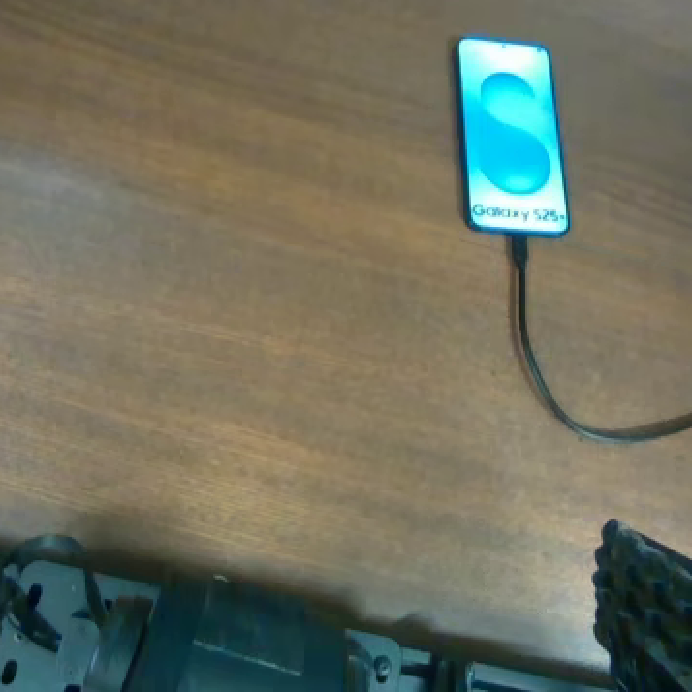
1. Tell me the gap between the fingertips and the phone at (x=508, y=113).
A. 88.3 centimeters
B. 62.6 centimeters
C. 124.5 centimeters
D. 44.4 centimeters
D
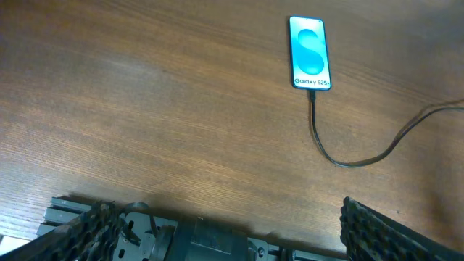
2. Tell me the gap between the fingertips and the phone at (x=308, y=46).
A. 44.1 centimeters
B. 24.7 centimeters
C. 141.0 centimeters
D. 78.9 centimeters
A
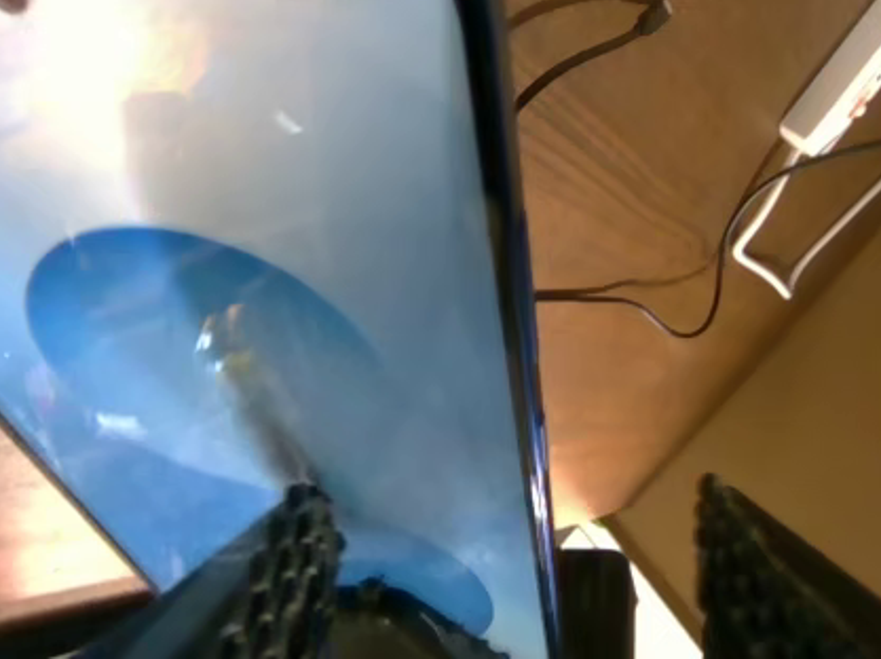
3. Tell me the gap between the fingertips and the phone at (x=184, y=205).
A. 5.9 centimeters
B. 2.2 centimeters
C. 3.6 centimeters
A
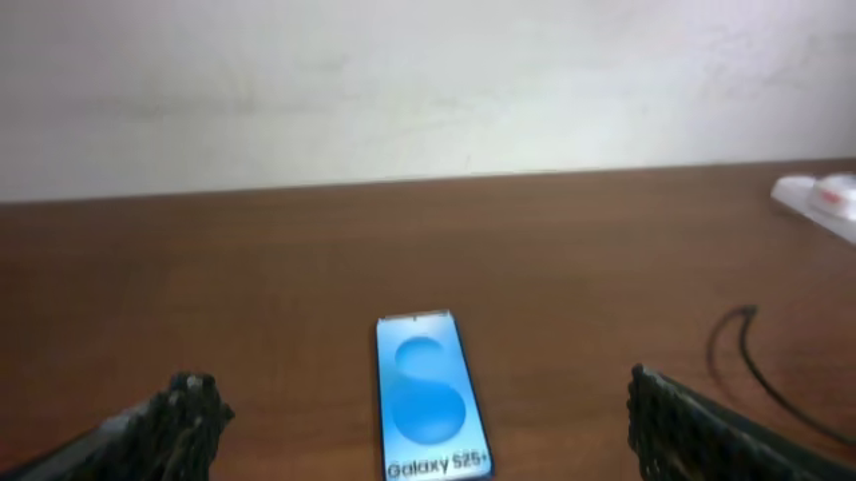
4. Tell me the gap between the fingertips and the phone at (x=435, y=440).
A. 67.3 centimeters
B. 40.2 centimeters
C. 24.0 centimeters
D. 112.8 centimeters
C
